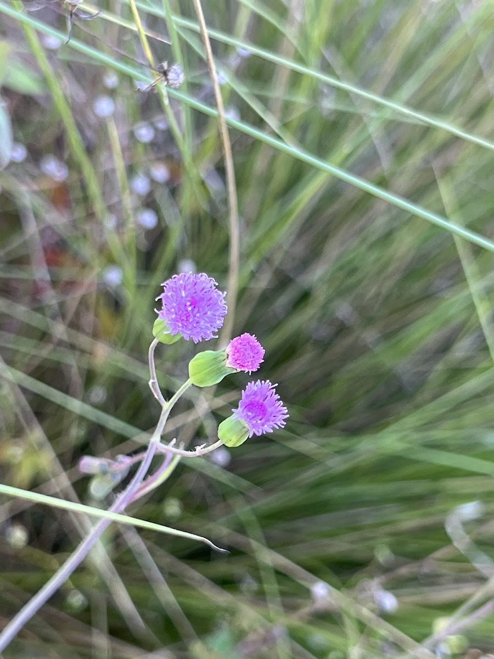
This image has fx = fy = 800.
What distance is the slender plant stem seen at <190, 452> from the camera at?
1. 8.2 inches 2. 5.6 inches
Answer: 2
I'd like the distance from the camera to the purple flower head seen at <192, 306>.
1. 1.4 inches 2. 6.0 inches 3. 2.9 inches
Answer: 2
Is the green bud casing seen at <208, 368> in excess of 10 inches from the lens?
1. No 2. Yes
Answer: 1
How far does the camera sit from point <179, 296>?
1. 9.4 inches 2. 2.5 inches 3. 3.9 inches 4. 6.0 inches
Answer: 4
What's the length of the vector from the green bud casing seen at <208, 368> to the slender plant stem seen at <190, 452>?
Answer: 0.8 inches
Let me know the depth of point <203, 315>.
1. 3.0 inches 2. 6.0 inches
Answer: 2
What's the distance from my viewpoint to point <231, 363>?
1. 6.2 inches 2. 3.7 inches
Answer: 1
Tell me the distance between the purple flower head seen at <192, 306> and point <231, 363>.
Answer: 0.5 inches
